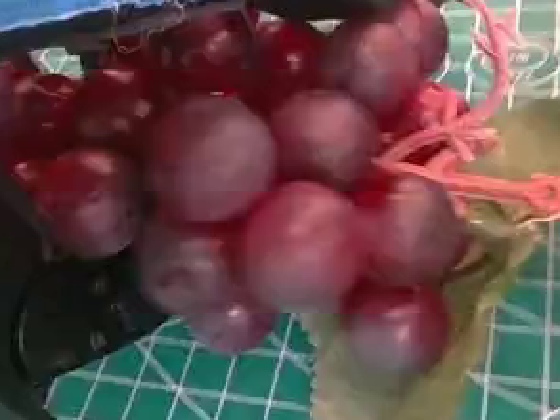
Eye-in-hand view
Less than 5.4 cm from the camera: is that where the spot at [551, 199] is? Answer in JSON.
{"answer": false}

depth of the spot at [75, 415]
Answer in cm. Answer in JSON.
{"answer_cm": 15.3}

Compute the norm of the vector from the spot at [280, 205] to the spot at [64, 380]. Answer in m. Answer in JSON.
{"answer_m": 0.080}

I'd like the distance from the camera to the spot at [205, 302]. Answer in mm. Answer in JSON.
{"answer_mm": 108}

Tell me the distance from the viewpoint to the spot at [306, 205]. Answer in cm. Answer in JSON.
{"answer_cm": 10.2}

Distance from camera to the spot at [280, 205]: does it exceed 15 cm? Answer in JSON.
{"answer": false}

